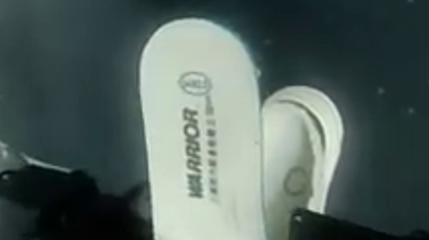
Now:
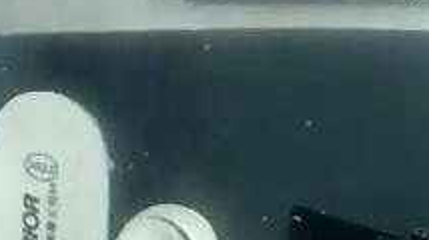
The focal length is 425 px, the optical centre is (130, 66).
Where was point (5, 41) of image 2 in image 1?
out of view
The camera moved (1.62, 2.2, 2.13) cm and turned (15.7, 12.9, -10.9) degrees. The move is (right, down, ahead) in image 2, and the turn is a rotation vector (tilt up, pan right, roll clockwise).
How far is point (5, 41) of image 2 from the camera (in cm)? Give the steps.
Same point in image 1: out of view, so can't triangulate
Depth by eye ≈ 44.1 cm
